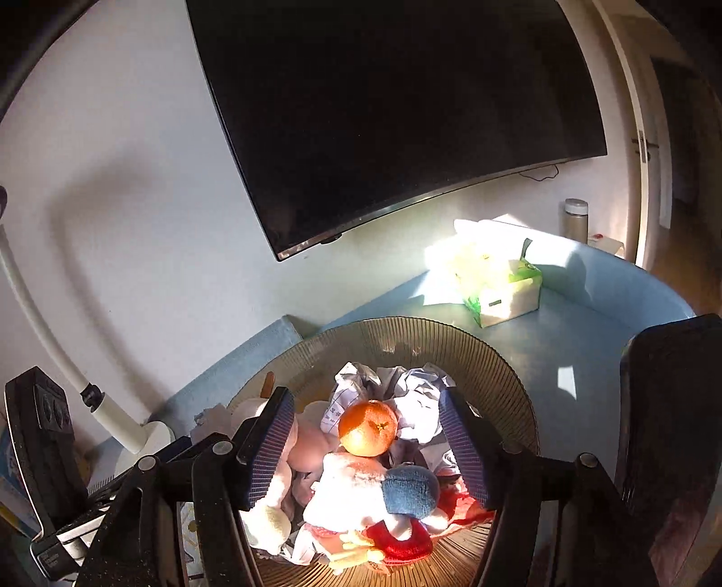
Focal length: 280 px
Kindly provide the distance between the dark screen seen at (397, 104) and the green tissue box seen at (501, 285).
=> 25.3 cm
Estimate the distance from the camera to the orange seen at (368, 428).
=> 16.6 cm
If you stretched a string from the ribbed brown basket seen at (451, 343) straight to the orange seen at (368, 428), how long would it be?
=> 12.9 cm
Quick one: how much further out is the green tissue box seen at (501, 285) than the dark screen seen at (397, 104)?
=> 6.7 cm
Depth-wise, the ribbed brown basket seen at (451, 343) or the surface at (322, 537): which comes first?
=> The surface at (322, 537)
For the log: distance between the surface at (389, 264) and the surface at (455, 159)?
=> 20.9 cm
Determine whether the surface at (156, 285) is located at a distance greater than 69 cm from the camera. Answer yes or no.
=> No
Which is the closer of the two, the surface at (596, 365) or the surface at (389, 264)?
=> The surface at (596, 365)
